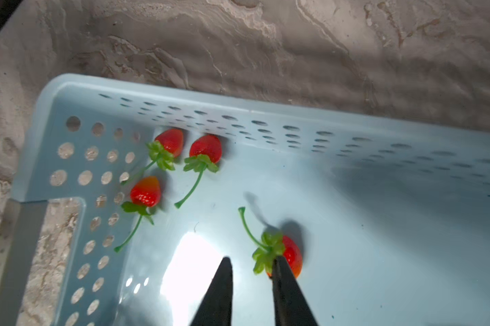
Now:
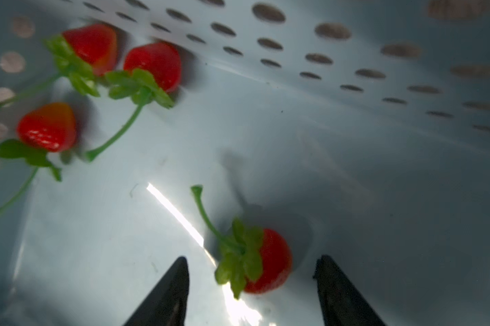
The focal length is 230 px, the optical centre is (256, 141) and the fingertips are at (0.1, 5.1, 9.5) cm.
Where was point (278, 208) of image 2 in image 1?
[286, 225]
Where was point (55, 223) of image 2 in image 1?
[146, 256]
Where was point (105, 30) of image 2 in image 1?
[177, 131]
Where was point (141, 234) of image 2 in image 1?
[201, 256]
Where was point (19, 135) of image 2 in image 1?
[131, 198]
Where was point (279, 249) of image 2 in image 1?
[291, 246]
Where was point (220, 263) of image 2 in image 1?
[257, 259]
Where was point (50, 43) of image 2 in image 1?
[150, 144]
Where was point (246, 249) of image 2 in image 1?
[272, 248]
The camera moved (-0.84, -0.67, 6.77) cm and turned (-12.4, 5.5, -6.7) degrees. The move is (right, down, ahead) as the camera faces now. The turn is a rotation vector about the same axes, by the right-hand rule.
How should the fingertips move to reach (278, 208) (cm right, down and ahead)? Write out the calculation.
Match in image 1: (286, 225)
Lens distortion: small, but non-square pixels can throw off triangulation
Estimated depth ≈ 10.5 cm
Right of the camera ≈ 1.0 cm
Down from the camera ≈ 2.9 cm
From the fingertips = (right, down, depth) - fingertips = (1.0, 2.9, 10.5) - (0.1, 5.1, 9.5) = (0.9, -2.2, 1.0) cm
Between the fingers? no
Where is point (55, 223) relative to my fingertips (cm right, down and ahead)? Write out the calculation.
Match in image 1: (146, 256)
Lens distortion: small
Corrected for the turn = (146, 256) rotated by (12.4, -5.5, 6.7) degrees = (117, 189)
Disparity in x = 117 - 55 = 62 px
Pixels from centre = 117 - 256 = -139 px
Depth = (focal length * move right - pixels from centre * move ahead) / disparity = (230 * (-0.84) - (-139) * 6.77) / 62 = (-193.2 - (-941.03)) / 62 = 747.83 / 62 = 12.1 cm
Right of the camera ≈ -10.6 cm
Down from the camera ≈ 4.0 cm
From the fingertips = (right, down, depth) - fingertips = (-10.6, 4.0, 12.1) - (0.1, 5.1, 9.5) = (-10.7, -1.1, 2.6) cm
Between the fingers? no
